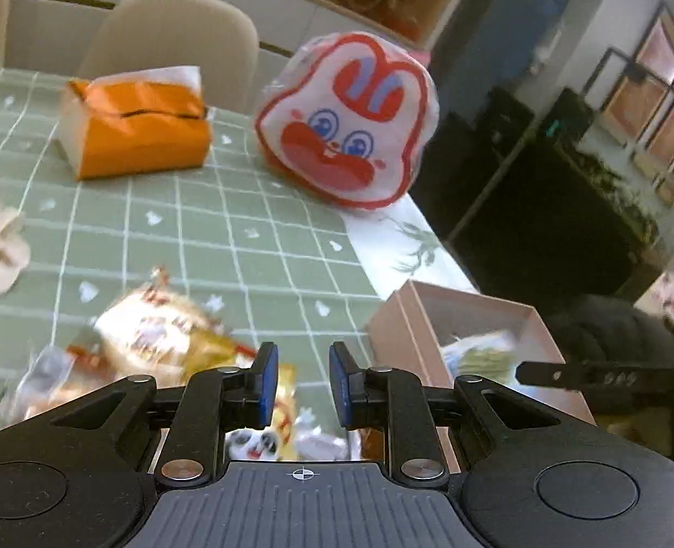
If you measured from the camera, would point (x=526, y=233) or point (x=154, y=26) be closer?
Closer: point (x=154, y=26)

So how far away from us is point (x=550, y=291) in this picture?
It's about 1.89 meters away.

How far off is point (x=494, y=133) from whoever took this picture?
Maybe 2.08 meters.

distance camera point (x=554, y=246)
Looks like 1.89 meters.

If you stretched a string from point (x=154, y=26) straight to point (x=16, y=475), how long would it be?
Approximately 0.96 meters.

